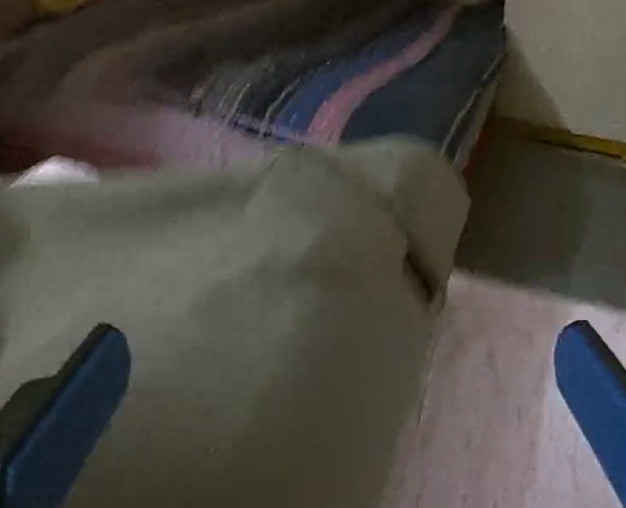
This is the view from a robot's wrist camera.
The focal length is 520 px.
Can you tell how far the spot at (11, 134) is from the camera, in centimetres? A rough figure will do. around 179 centimetres
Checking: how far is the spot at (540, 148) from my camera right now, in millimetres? around 2212 millimetres
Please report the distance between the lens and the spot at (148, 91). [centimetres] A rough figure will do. around 139 centimetres
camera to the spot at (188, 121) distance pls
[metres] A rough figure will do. around 1.31 metres
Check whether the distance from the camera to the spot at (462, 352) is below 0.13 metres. no
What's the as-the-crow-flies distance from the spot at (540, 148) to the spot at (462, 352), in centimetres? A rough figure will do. around 222 centimetres
